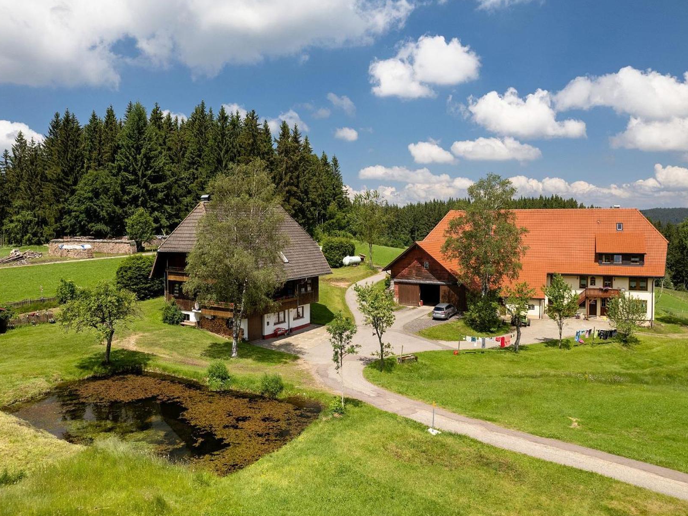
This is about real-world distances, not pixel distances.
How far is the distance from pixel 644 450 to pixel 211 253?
23.9 m

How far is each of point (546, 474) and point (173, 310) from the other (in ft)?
95.4

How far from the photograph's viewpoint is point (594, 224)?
155ft

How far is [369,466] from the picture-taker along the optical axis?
15.2 metres

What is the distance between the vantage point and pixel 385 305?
2593cm

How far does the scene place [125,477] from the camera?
13342 millimetres

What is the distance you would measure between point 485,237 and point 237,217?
76.4 ft

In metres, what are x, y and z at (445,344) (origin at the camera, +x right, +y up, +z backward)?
(8.15, -6.89, -34.35)

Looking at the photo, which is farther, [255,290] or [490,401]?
[255,290]

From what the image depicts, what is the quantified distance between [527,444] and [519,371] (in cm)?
1136

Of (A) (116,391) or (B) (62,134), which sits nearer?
(A) (116,391)

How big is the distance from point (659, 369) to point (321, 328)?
2504 cm

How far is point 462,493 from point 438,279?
33.5 metres

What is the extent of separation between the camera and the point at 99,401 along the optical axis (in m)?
21.6

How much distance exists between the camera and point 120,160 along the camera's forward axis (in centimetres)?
5933

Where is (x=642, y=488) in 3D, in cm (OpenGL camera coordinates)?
(977, -755, -1435)

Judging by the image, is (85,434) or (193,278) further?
(193,278)

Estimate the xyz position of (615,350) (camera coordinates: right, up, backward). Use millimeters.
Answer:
(20657, -7043, -32936)

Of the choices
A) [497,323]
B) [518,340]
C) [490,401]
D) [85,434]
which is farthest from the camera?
[497,323]

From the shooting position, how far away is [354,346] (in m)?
24.3

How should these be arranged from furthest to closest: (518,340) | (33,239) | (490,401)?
(33,239) → (518,340) → (490,401)

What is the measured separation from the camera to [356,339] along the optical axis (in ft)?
111

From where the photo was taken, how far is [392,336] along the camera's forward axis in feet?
117
